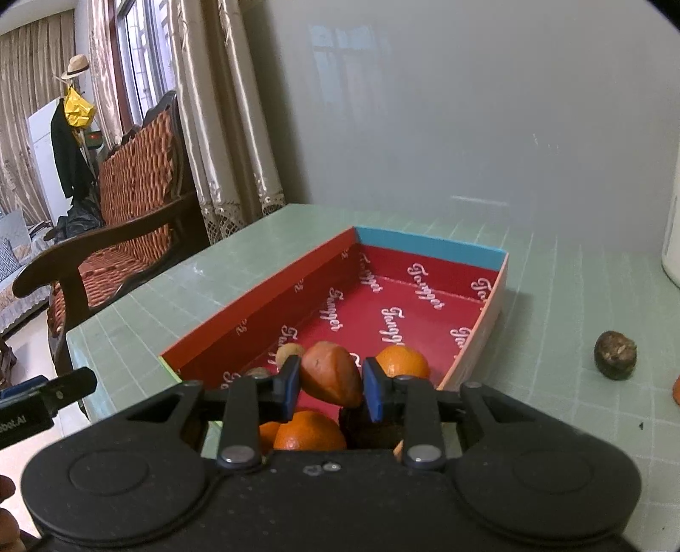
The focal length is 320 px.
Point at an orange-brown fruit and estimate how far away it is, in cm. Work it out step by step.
Position in the image: (329, 374)
Edges: (326, 402), (341, 346)
Apparent span = √((341 - 326)² + (402 - 346)²) = 58 px
Actual span ≈ 2.5 cm
Distance from the camera = focal length · actual span / apparent span = 320 · 2.5 / 58 = 13.8 cm
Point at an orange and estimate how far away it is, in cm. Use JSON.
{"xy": [310, 430], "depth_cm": 14.2}
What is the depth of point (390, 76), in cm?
45.4
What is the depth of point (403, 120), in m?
0.487
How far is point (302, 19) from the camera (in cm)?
48.0
